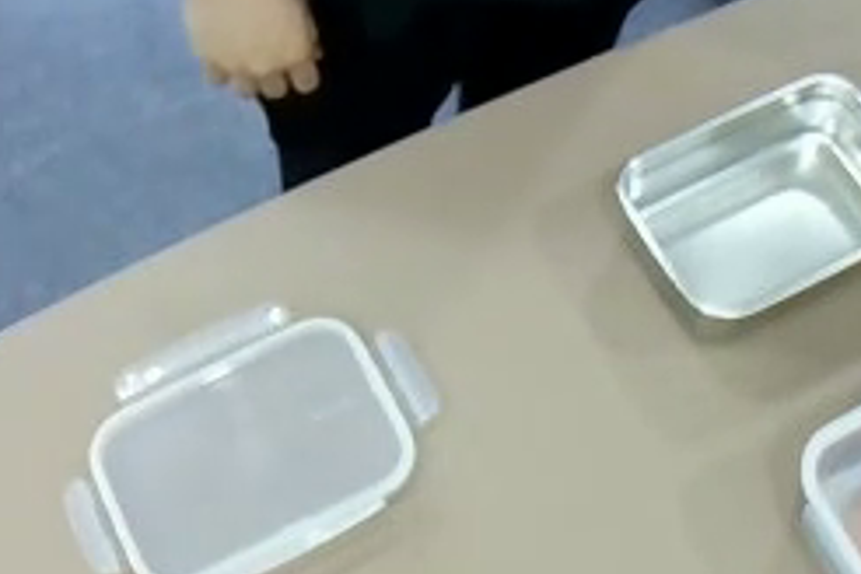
**Question:** Would the lid at <264, 439> go between two walls 10 centimetres apart?
**Answer:** No

**Question:** Give me the depth of the lid at <264, 439>. Measure in centimeters.
**Answer:** Approx. 76.9 centimetres

